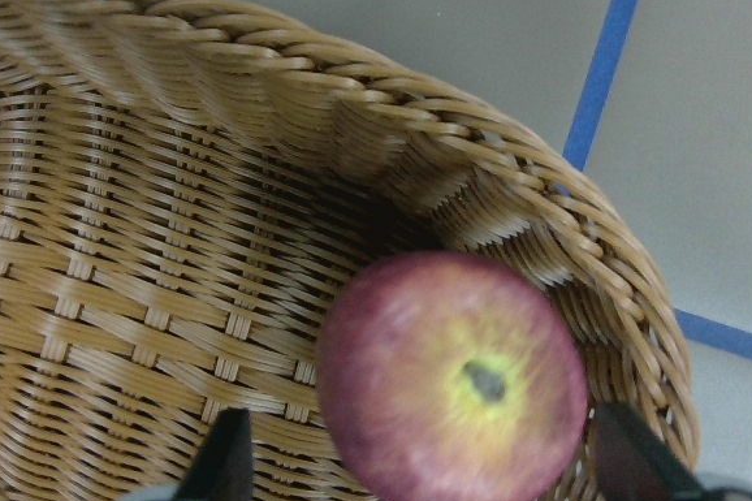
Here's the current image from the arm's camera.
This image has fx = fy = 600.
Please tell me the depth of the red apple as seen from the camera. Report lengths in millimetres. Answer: 167
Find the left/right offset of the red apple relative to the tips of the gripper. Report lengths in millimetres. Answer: right 9
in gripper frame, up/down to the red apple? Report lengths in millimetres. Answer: up 9
